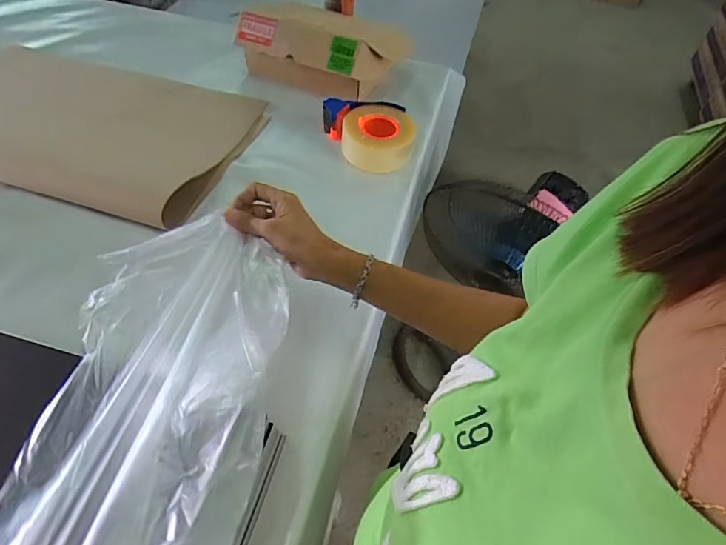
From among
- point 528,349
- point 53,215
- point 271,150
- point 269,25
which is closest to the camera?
point 528,349

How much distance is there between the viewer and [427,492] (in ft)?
0.874

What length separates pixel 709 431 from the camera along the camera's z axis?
15.4cm

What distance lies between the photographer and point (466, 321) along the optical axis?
45.1cm

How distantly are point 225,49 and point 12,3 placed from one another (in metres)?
0.763

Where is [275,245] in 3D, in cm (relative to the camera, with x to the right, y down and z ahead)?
(-8.8, -2.7, 45.8)

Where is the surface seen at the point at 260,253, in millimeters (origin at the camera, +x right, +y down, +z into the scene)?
(-102, -19, 450)

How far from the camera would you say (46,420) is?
293 mm

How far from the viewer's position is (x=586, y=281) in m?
0.246

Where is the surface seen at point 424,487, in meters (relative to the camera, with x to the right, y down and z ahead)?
(0.037, 0.128, 0.271)

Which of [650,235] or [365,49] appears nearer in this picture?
[650,235]

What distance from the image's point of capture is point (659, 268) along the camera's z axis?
20.5cm

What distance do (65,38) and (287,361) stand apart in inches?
39.60

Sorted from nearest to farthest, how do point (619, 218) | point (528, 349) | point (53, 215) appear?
point (619, 218) < point (528, 349) < point (53, 215)

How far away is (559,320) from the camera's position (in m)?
0.251

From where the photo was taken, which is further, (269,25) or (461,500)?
(269,25)

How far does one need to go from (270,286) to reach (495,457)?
0.882 ft

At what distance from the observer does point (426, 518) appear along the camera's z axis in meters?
0.259

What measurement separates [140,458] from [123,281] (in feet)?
0.537

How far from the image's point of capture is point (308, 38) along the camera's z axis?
2.966 ft

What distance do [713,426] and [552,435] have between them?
0.075 m

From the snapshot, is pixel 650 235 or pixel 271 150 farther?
pixel 271 150

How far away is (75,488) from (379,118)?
74.7 cm
